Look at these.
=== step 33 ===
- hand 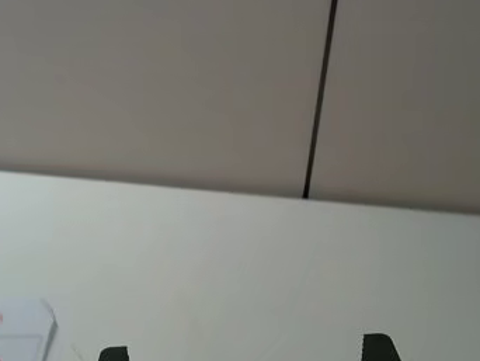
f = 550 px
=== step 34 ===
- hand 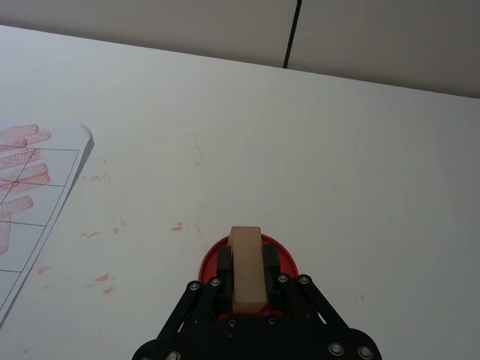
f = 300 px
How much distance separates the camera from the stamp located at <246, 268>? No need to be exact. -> Around 157 millimetres
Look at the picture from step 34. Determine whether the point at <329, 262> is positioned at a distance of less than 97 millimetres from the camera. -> No
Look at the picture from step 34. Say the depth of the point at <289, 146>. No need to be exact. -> Around 296 millimetres
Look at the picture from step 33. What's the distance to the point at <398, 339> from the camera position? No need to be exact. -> Around 347 millimetres
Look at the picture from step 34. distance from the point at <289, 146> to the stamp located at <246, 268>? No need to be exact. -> Around 167 millimetres
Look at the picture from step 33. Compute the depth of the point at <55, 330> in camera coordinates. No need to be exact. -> Around 341 millimetres
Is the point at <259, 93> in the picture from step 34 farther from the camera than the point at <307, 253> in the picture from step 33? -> No
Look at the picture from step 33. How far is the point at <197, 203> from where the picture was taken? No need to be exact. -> Around 429 millimetres
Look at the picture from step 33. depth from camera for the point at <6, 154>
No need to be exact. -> Around 458 millimetres
